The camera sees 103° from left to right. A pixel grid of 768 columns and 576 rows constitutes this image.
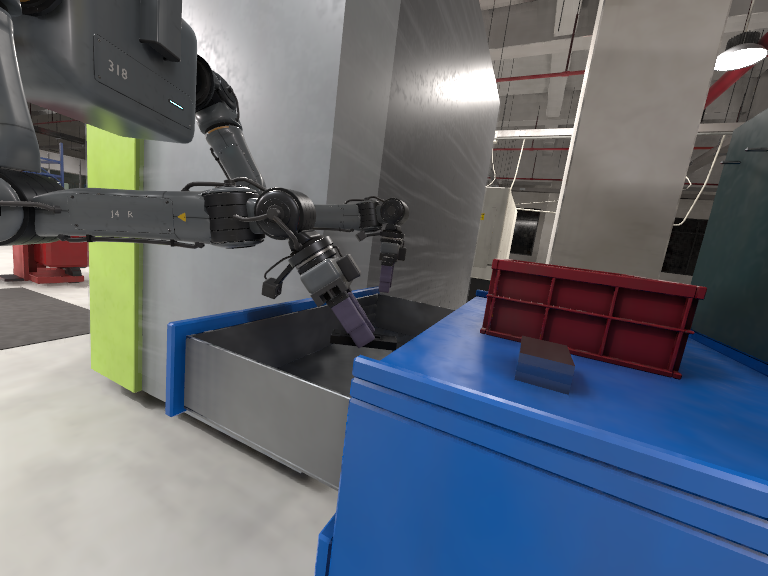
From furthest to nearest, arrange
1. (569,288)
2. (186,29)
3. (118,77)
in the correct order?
(186,29), (118,77), (569,288)

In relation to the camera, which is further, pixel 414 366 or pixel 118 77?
pixel 118 77

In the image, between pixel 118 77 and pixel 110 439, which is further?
pixel 110 439

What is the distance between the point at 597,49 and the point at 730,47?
9.888ft

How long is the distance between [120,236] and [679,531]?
636 millimetres

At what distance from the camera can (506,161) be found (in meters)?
12.802

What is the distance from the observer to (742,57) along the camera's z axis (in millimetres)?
3880

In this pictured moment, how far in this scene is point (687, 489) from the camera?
0.184 meters

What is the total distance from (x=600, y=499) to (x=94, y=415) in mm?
1942

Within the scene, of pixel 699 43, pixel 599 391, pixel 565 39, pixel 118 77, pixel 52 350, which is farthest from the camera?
pixel 565 39

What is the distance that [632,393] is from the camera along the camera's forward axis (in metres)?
0.329

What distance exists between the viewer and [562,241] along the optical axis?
113.84 inches

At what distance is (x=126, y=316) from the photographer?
141.5cm

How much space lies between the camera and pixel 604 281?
1.368ft

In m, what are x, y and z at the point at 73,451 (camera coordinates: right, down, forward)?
(-1.195, 0.629, 1.190)

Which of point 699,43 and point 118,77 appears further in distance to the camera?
point 699,43

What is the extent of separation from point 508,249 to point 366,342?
559.4cm

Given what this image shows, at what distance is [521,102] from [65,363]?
11170mm

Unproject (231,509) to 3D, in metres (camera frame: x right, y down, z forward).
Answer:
(-0.510, 0.741, 1.034)

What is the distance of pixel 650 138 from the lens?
100.79 inches

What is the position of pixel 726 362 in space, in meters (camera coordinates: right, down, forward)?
(0.565, 0.123, 0.510)

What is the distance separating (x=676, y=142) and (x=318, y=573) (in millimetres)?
3572

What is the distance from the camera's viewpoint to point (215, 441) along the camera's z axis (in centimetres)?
134.1
